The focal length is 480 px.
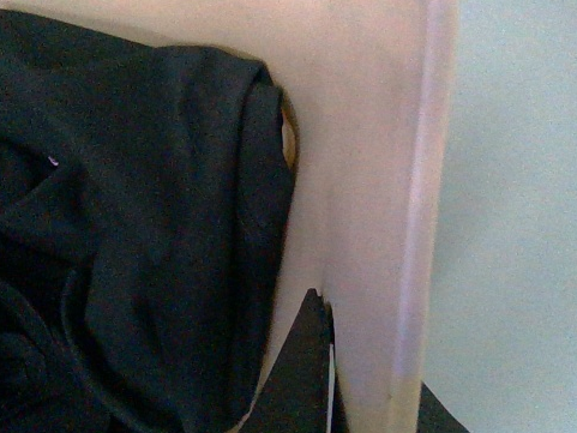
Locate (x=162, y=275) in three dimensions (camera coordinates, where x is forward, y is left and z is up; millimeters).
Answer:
(181, 48, -22)

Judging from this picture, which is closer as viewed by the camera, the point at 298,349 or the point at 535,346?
the point at 298,349

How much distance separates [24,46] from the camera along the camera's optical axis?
18.8 centimetres

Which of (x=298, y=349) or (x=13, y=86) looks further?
(x=13, y=86)

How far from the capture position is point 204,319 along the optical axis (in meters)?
0.180

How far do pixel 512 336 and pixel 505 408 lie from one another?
1.96 inches

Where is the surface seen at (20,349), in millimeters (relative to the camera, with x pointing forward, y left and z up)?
(202, 114, -57)

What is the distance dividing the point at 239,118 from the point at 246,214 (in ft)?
0.122

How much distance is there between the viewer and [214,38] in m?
0.193

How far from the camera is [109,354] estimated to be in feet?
0.610

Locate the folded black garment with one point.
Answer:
(72, 262)

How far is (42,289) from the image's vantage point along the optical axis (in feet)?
0.696

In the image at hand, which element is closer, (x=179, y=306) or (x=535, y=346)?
(x=179, y=306)

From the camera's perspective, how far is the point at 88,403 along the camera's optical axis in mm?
207

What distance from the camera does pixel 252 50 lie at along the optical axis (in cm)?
18.8

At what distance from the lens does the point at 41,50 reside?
0.191 m

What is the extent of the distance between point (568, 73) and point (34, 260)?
35.9 centimetres

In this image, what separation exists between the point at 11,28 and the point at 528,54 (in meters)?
0.323
